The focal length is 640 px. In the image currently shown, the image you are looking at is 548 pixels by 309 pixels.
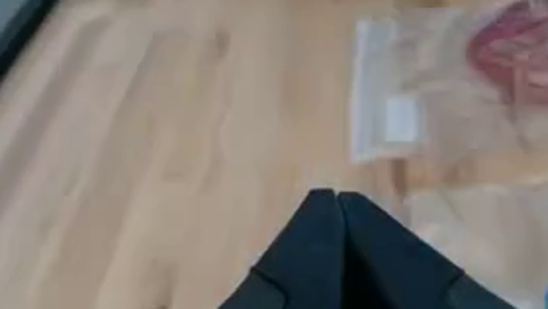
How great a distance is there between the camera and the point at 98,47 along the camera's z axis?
583mm

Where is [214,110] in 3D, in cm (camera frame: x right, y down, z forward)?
(-4.4, -3.3, 47.0)

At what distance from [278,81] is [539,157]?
197mm

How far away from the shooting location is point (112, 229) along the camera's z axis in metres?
0.400

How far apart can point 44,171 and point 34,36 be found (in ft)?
0.754

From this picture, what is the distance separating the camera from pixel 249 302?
68 millimetres

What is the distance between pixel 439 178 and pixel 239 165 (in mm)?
129

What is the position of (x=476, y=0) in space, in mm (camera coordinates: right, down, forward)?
(161, -122, 495)

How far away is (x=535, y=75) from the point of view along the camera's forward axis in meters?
0.414

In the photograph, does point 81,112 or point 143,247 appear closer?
point 143,247

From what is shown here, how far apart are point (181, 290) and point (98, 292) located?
0.165 ft

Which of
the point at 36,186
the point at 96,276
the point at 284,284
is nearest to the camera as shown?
the point at 284,284

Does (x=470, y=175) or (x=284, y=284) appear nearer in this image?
(x=284, y=284)

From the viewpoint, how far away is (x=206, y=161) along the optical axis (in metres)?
0.430

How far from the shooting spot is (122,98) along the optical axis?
51.1 centimetres

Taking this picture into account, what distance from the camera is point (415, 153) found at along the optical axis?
0.388 m

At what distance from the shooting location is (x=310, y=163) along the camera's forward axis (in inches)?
15.93

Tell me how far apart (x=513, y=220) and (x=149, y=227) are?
212 mm

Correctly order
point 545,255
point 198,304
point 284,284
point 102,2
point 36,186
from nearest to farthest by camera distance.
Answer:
point 284,284, point 545,255, point 198,304, point 36,186, point 102,2

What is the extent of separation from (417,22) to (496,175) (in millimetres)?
176

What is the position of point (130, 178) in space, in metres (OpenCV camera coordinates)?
(-0.098, 0.016, 0.435)

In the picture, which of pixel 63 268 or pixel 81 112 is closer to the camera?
pixel 63 268

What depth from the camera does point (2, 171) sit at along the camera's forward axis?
47.8 centimetres
